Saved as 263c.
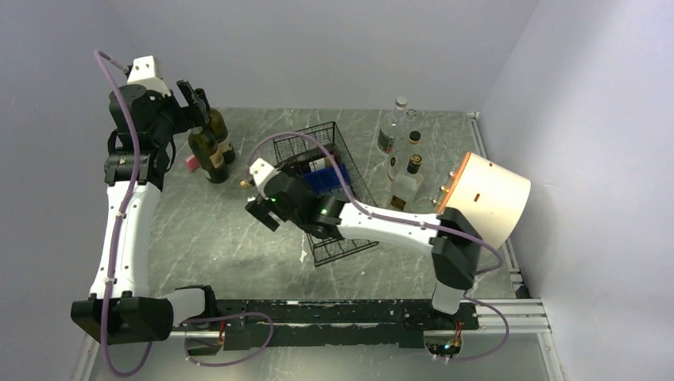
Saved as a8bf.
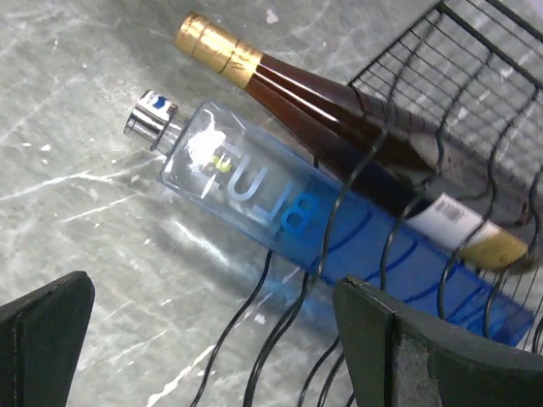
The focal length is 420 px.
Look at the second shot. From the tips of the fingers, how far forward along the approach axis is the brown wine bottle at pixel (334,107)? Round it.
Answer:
0.18 metres.
